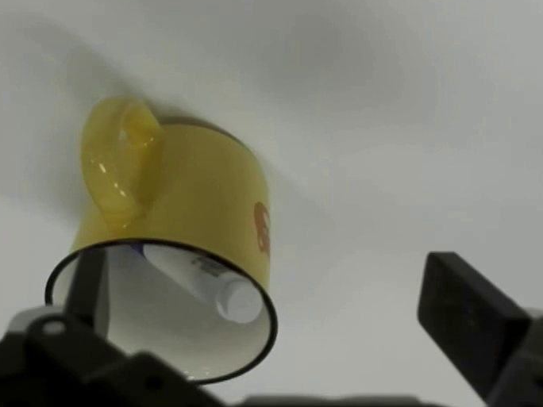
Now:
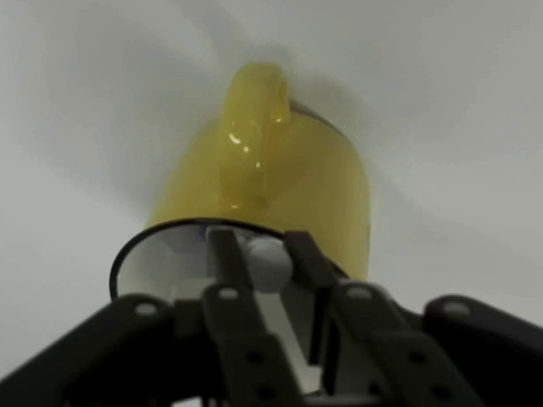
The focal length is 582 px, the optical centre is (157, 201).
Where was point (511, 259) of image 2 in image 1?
[349, 234]
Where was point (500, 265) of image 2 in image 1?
[341, 240]
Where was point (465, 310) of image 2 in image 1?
on the gripper
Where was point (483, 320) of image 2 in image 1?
on the gripper
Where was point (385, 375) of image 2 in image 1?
on the gripper
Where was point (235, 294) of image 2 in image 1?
on the gripper
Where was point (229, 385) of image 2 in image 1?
on the gripper
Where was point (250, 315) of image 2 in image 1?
on the gripper
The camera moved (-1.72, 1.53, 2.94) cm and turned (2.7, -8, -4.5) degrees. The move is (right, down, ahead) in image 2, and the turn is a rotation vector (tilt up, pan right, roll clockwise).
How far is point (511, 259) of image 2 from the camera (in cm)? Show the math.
Match in image 1: (349, 234)
Lens distortion: small
Without the rotation = (349, 234) rotated by (-2.7, 8, 4.5) degrees = (441, 284)
Parallax in x = 441 - 511 = -70 px
Pixels from centre = 441 - 157 = 284 px
Depth = (focal length * move right - pixels from centre * move ahead) / parallax = (582 * (-1.72) - 284 * 2.94) / (-70) = (-1001.04 - 834.96) / (-70) = -1836 / (-70) = 26.2 cm
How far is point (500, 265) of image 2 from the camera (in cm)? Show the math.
Match in image 1: (341, 240)
Lens distortion: small
Without the rotation = (341, 240) rotated by (-2.7, 8, 4.5) degrees = (431, 289)
Parallax in x = 431 - 500 = -69 px
Pixels from centre = 431 - 157 = 274 px
Depth = (focal length * move right - pixels from centre * move ahead) / parallax = (582 * (-1.72) - 274 * 2.94) / (-69) = (-1001.04 - 805.56) / (-69) = -1806.6 / (-69) = 26.2 cm
